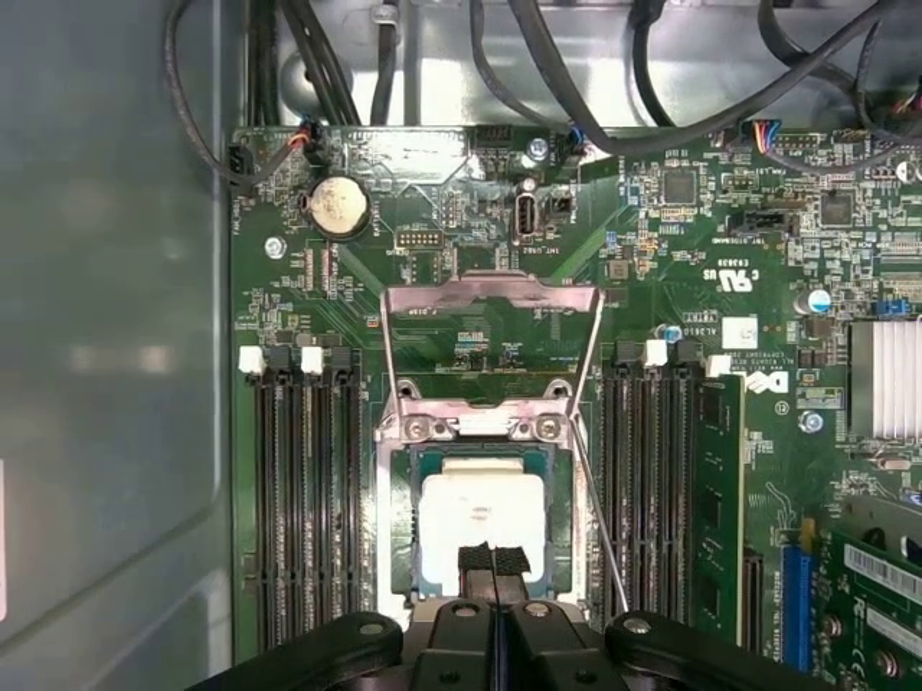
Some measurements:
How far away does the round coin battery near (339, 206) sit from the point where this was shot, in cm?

20.0

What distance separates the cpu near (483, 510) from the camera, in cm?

20.1

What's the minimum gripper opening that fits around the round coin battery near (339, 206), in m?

0.020

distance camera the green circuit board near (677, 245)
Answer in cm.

20.8

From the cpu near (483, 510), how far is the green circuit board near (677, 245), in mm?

119

